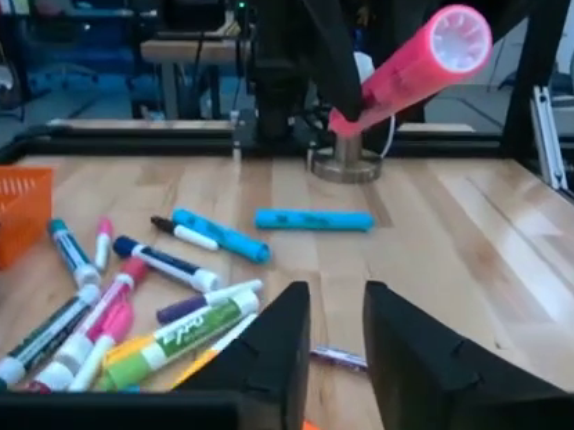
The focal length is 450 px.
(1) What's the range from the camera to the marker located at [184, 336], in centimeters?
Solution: roughly 30.1 centimeters
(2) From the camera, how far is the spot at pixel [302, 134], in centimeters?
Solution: roughly 65.5 centimeters
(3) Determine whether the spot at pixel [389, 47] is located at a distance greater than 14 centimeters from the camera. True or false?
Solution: true
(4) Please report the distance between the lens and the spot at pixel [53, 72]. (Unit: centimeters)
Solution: roughly 384.9 centimeters
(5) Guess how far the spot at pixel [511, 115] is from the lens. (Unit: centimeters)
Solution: roughly 64.2 centimeters
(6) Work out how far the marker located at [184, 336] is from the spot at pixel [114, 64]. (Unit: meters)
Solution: roughly 4.104 meters
